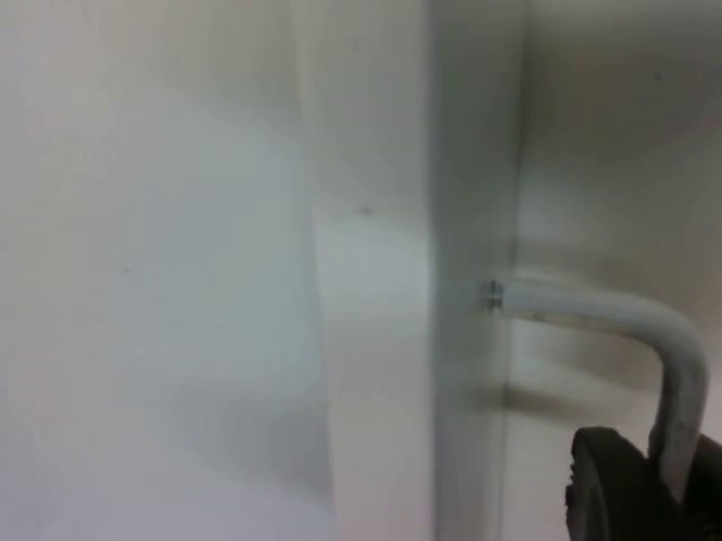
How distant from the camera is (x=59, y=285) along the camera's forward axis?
18.6cm

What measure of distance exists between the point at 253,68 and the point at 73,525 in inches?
6.44

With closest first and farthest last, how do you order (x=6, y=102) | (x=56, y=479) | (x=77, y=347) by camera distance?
(x=6, y=102)
(x=77, y=347)
(x=56, y=479)

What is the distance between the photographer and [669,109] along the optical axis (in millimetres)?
113

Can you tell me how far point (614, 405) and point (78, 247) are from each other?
0.435ft

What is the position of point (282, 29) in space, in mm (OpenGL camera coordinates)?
(-16, 49, -134)

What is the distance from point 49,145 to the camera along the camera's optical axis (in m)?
0.169

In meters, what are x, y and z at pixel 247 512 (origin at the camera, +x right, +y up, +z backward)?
(-0.032, -0.062, -0.189)

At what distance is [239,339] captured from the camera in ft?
0.550

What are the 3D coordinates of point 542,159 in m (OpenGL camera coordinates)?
(0.031, 0.022, -0.123)

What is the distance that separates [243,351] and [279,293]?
21 mm

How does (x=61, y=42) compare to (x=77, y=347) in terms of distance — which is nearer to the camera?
(x=61, y=42)

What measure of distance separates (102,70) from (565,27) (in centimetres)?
10.0

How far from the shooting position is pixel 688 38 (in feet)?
0.356

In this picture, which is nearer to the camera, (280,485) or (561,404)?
(561,404)

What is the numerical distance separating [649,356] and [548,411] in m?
0.023

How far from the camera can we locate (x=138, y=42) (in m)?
0.148

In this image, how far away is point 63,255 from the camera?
0.593ft

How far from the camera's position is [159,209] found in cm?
16.3

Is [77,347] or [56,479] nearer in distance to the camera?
[77,347]

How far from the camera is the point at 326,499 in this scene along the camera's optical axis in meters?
0.176

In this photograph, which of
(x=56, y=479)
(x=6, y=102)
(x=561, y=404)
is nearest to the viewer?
(x=561, y=404)

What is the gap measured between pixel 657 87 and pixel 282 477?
126 millimetres
